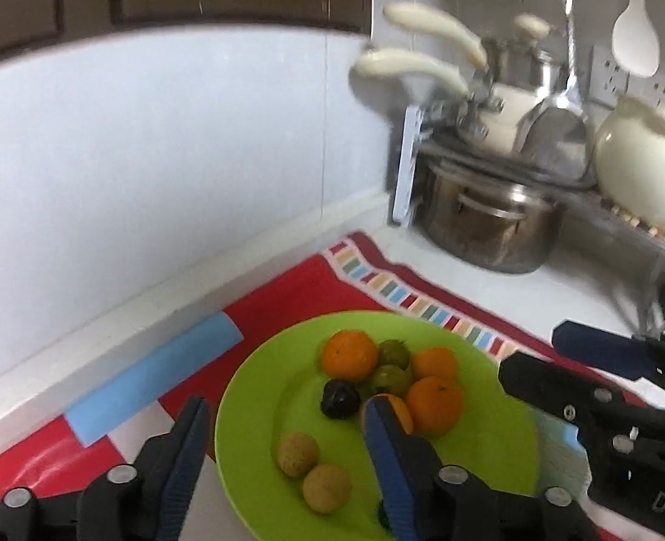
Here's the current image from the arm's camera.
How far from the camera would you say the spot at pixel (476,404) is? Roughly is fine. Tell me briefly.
The camera is 25 cm from the spot at pixel (476,404).
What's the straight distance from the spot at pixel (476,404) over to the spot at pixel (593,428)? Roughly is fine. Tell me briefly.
Somewhere around 18 cm.
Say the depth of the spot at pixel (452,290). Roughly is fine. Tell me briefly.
Looks like 39 cm.
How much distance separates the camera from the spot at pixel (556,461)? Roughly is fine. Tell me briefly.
Roughly 22 cm from the viewpoint.
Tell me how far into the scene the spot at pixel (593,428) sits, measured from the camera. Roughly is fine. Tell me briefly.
Close to 9 cm.
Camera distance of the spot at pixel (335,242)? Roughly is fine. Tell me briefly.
41 cm, roughly.
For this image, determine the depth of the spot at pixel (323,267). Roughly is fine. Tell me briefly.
About 38 cm from the camera.
